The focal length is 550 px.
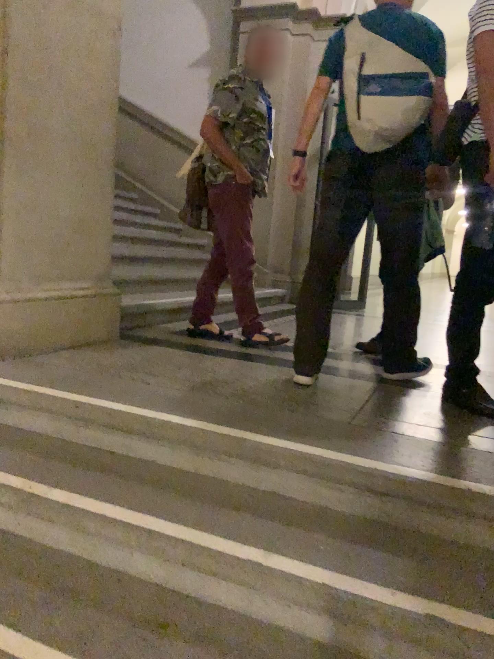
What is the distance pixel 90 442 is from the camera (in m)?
1.78

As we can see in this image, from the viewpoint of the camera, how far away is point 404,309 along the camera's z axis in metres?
2.45

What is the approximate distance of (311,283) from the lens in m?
2.33

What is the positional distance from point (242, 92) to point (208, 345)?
137cm

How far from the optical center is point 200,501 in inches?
57.8

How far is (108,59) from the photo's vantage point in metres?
2.61

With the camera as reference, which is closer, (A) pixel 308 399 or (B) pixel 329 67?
(A) pixel 308 399

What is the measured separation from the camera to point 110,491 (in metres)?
1.48

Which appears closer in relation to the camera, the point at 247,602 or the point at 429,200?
the point at 247,602

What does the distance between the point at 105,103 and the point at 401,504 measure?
2233 millimetres

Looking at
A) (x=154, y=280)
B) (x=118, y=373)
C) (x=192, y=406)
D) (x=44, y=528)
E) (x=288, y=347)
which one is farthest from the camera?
(x=154, y=280)

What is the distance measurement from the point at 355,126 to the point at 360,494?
1398mm

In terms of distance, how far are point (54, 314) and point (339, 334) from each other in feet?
5.32

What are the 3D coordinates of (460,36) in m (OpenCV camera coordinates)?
(0.87, -1.16, 2.22)

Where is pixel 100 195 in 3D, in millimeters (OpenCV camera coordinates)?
(-732, -636, 2764)

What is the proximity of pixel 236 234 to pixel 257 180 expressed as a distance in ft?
1.07

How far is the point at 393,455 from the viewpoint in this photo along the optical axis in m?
1.51

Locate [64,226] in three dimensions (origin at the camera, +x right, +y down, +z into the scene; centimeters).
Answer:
(-83, -44, 252)

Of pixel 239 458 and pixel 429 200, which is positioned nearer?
pixel 239 458

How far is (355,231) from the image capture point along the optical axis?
2.35 m

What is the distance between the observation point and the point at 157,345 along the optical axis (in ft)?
9.24

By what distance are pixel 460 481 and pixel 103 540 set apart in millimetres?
924

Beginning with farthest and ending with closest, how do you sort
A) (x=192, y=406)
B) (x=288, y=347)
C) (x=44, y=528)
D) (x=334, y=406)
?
(x=288, y=347), (x=334, y=406), (x=192, y=406), (x=44, y=528)
